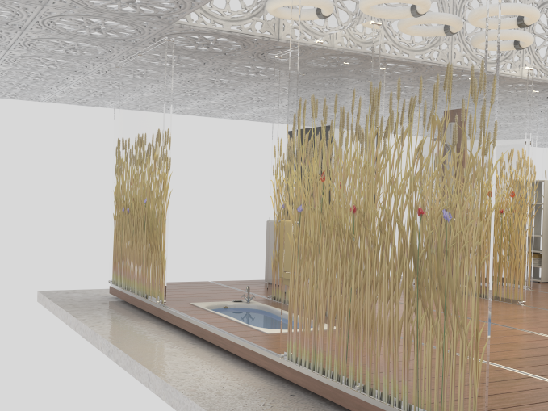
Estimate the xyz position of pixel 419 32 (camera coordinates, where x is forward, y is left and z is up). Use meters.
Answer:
(3.56, -0.72, 0.86)

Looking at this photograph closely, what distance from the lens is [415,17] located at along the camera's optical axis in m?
3.59

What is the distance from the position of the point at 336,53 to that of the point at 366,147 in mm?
659

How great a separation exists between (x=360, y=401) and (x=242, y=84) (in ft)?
24.5

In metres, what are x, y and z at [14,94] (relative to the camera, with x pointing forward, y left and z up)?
(12.69, 4.58, 1.97)

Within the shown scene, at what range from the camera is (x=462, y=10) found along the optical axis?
3.29m

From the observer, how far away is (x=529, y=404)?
12.6 feet

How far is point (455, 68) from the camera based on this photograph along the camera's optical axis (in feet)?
10.9

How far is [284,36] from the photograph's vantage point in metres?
7.85

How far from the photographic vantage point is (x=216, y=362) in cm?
531

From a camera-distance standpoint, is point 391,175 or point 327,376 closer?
point 391,175

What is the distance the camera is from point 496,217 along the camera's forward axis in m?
8.11

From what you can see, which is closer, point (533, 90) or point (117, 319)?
point (117, 319)

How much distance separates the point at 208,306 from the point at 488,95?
14.5 feet

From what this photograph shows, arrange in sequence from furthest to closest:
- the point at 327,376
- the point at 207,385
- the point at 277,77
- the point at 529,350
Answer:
1. the point at 277,77
2. the point at 529,350
3. the point at 207,385
4. the point at 327,376

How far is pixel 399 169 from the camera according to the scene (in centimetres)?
367

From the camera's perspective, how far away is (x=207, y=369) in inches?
201

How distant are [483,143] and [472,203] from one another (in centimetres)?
27

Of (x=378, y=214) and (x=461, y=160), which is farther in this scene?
(x=378, y=214)

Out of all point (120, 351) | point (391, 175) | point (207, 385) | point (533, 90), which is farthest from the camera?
point (533, 90)

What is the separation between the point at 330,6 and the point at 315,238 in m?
1.41

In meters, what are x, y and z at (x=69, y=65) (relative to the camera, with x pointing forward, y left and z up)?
(9.70, 2.76, 1.90)

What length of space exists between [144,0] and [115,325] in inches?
118
